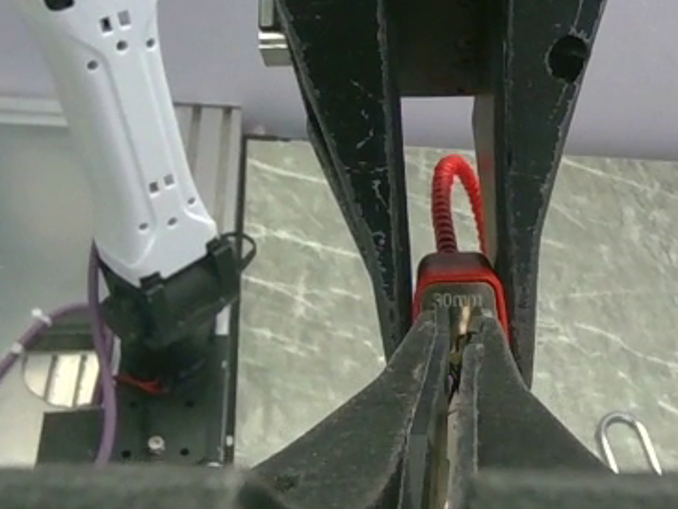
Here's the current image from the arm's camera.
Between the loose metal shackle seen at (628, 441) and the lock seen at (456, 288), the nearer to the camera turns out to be the lock.
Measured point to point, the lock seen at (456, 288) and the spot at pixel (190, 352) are 502mm apart.
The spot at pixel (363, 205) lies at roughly 163mm from the camera.
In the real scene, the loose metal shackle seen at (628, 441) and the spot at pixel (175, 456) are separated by 366mm, point to point.
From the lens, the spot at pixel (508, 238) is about 164mm away.
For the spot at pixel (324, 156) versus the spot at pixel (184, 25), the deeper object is the spot at pixel (184, 25).
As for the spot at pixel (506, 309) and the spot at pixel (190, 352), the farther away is the spot at pixel (190, 352).
